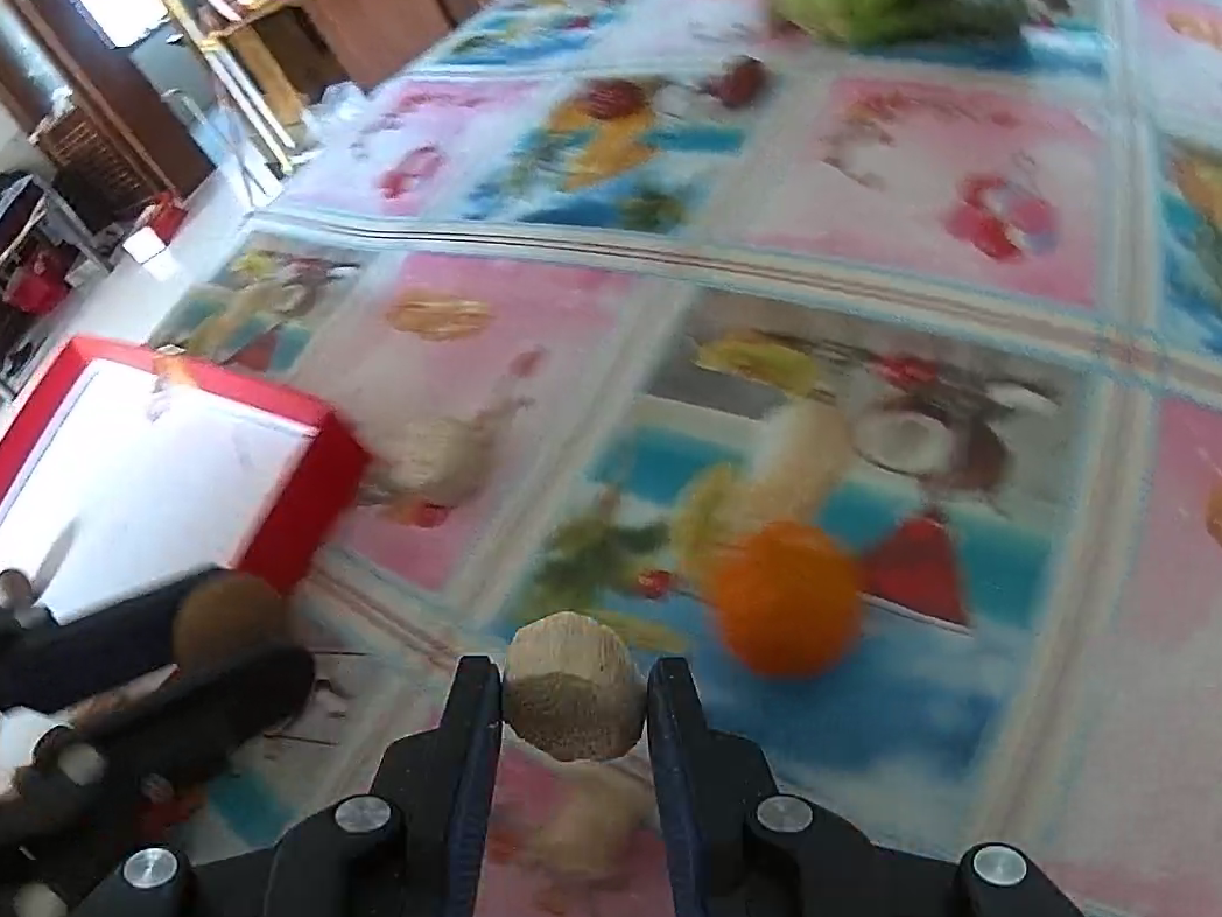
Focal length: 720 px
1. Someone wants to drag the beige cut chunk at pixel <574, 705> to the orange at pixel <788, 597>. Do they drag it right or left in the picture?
Right.
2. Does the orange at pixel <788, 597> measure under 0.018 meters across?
No.
